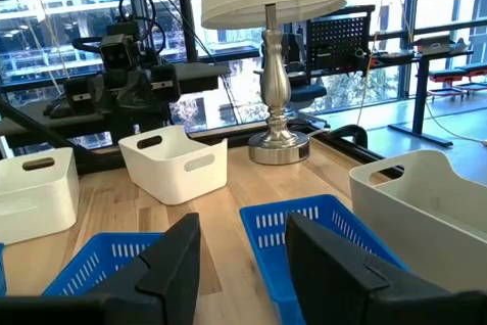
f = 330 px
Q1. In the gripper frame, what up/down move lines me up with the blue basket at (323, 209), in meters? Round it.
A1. Move 0.12 meters down.

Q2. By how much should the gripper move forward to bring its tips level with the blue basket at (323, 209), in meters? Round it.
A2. 0.25 meters ahead.

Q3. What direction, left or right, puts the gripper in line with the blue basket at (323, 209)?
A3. My answer: right.

